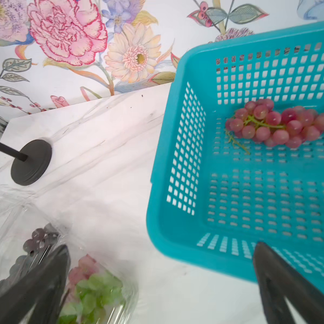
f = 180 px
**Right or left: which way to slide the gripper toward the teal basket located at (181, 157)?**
Right

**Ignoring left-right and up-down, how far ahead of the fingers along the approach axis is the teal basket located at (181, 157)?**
15 centimetres

